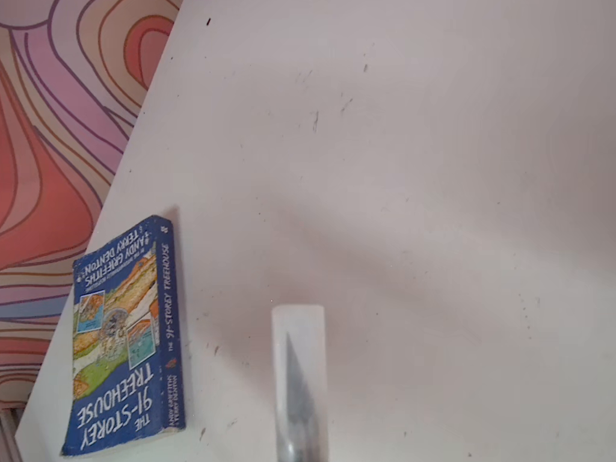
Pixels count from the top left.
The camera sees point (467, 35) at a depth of 11 inches.
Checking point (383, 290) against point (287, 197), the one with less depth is point (383, 290).
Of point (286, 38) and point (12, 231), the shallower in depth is point (286, 38).
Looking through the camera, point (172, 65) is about 20 inches away.
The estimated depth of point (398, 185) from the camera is 11 inches.
